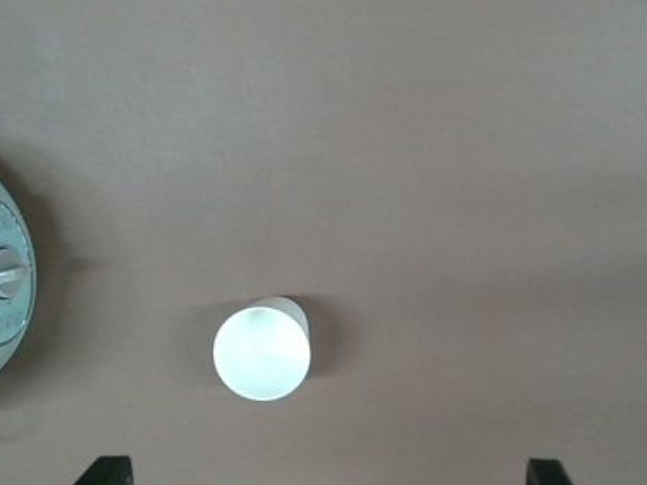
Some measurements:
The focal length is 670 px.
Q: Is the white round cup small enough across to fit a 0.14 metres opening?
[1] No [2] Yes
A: [2] Yes
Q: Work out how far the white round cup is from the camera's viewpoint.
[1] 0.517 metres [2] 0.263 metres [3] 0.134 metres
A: [1] 0.517 metres
